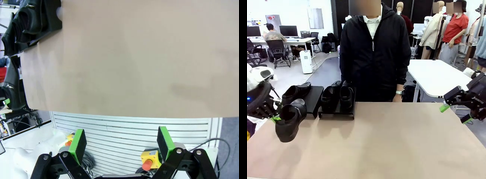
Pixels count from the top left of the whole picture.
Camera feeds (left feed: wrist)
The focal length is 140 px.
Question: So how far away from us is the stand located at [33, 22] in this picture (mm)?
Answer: 394

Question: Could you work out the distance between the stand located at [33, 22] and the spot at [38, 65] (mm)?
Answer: 299

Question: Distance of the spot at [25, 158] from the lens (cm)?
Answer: 57.7

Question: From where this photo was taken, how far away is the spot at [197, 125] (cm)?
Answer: 45.9

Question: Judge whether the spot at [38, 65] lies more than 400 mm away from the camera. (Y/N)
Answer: Y

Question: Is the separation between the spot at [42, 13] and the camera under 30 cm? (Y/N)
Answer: N

